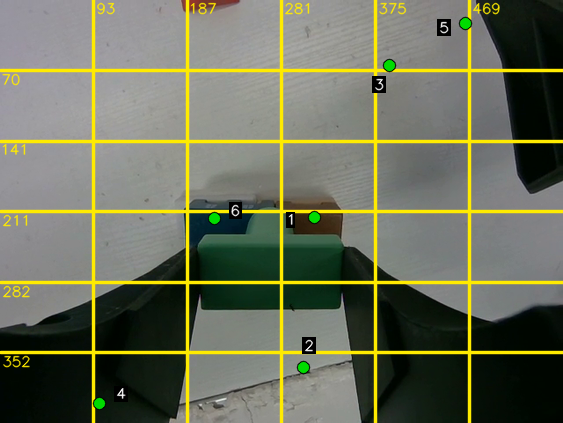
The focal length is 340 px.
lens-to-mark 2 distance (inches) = 12.5
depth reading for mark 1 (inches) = 9.1
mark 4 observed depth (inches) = 2.9
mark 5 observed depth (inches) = 9.7
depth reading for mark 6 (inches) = 8.9
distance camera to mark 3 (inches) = 10.0
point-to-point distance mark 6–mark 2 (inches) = 7.0
